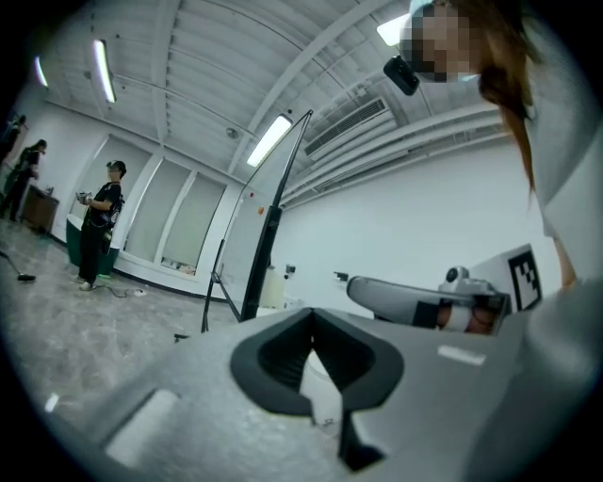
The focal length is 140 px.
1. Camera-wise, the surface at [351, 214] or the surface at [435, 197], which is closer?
The surface at [435, 197]
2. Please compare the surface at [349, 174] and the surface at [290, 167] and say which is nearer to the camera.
The surface at [290, 167]
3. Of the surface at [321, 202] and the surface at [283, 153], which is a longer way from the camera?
The surface at [321, 202]
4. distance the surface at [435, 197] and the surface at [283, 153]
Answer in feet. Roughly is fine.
Roughly 5 feet
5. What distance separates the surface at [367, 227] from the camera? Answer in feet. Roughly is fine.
Roughly 5 feet
